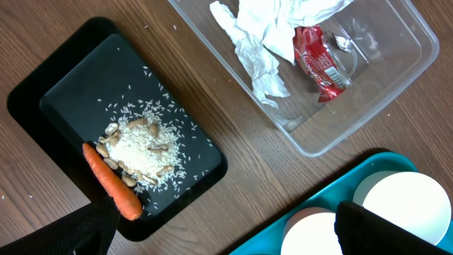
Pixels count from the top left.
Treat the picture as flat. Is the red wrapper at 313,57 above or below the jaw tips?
The red wrapper at 313,57 appears above the jaw tips in the picture.
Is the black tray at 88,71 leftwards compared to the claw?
Yes
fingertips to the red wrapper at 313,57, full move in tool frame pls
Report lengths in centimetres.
Go 11.7 centimetres to the right, 2.2 centimetres up and 25.0 centimetres forward.
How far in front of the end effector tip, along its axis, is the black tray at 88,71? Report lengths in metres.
The black tray at 88,71 is 0.261 metres ahead.
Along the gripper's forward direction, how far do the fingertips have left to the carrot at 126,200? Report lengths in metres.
It's 0.176 metres.
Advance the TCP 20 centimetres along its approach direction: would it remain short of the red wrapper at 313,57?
Yes
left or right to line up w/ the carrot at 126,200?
Left, that's it.
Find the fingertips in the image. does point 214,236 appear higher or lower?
In the image, point 214,236 appears lower than the fingertips.
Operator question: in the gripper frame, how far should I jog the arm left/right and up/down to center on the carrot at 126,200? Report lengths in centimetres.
Aligning the claw with the carrot at 126,200 in the end effector's frame takes 14.4 centimetres to the left and 16.5 centimetres down.
